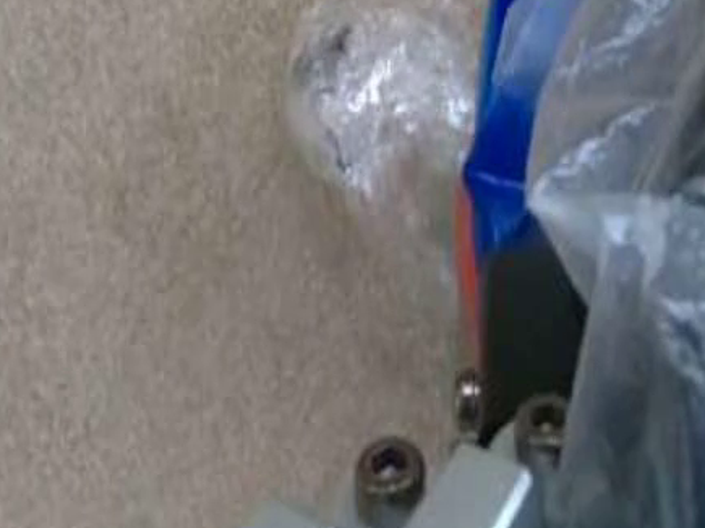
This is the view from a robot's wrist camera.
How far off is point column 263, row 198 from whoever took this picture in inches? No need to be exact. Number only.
14
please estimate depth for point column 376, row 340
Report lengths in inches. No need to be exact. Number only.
14
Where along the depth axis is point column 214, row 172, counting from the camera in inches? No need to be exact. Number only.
13
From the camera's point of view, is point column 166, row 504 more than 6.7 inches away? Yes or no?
yes
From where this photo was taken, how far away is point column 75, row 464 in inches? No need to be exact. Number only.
13
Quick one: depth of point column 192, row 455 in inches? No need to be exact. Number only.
13
